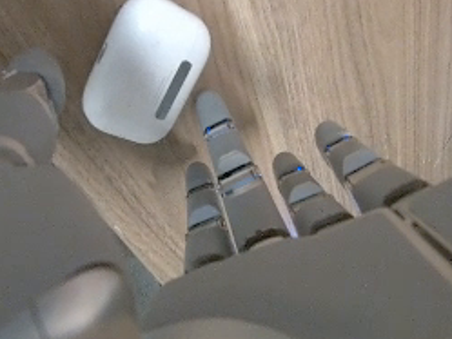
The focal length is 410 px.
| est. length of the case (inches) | 2.3 |
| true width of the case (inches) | 1.6 |
